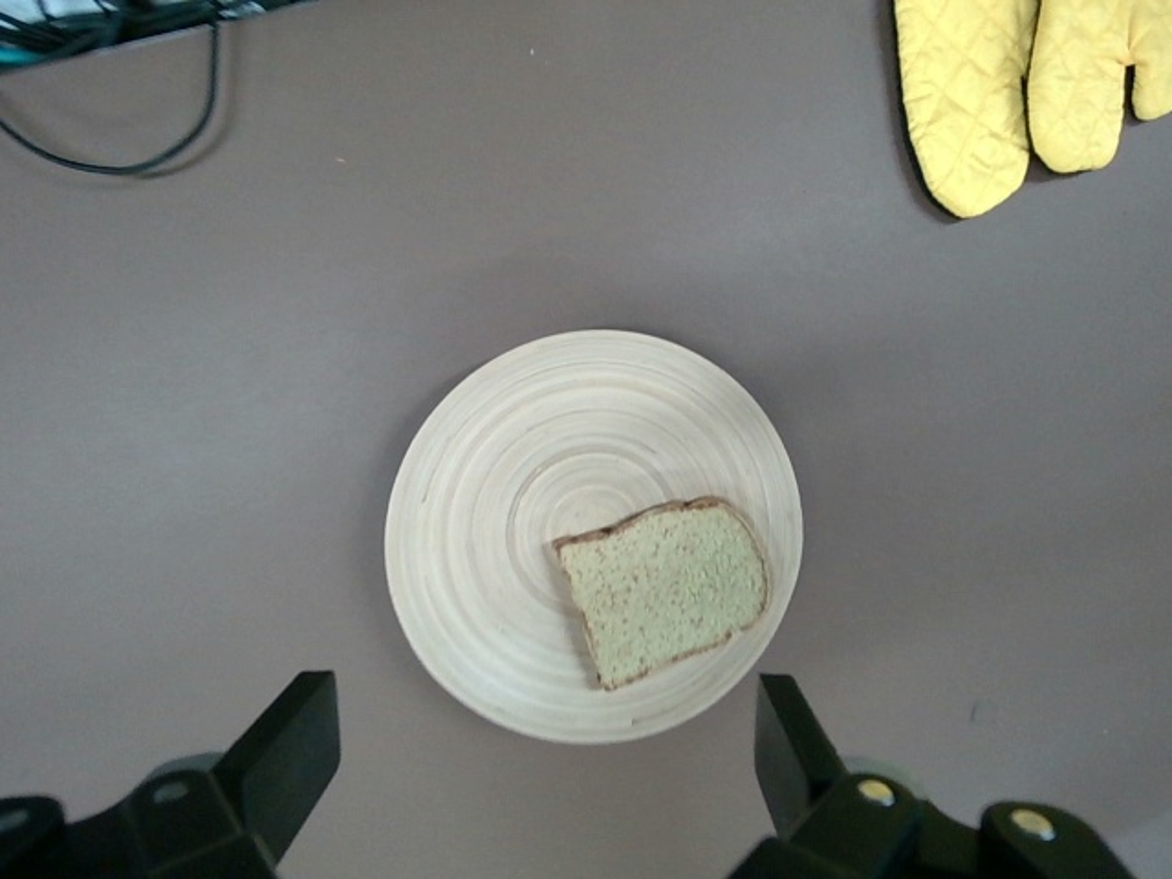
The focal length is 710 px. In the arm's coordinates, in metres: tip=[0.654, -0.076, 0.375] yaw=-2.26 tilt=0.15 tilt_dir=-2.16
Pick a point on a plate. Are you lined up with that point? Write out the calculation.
Plate: at (497, 477)
Spot straight below the gripper: (506, 497)
Offset right in the image ≈ -0.006 m
Offset up in the image ≈ 0.016 m
Image right, in the arm's axes = (cos(yaw), sin(yaw)) = (cos(-2.26), sin(-2.26)) = (-0.636, -0.772)
Image up, in the arm's axes = (-sin(yaw), cos(yaw)) = (0.772, -0.636)
Move = offset right * image right + offset up * image up = -0.006 * (-0.636, -0.772) + 0.016 * (0.772, -0.636) = (0.016, -0.006) m
Goal = tip + move = (0.654, -0.076) + (0.016, -0.006) = (0.670, -0.082) m
Length of the move = sqrt(0.016^2 + (-0.006)^2) = 0.017 m
Lined up (within 0.02 m)? 0.017 < 0.02, so yes
